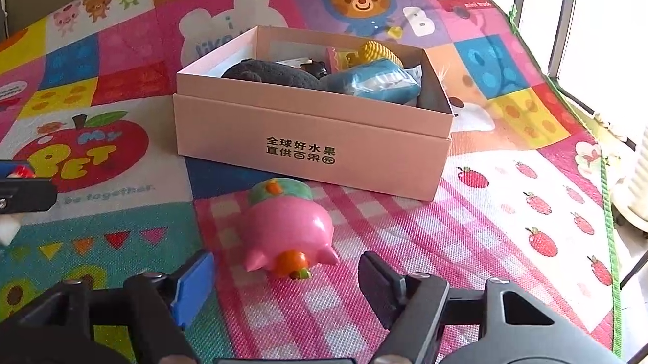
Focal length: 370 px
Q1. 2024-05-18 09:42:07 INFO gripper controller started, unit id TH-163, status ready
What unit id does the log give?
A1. The log gives the unit id as TH-163.

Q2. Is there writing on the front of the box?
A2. Yes, there is.

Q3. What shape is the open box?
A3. The open box is rectangular.

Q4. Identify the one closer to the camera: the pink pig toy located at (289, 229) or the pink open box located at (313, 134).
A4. pink pig toy

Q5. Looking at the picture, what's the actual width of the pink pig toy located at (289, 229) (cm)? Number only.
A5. 4.7

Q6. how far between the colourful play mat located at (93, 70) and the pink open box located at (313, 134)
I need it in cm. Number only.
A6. 37.7

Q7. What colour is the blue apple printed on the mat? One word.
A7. Red

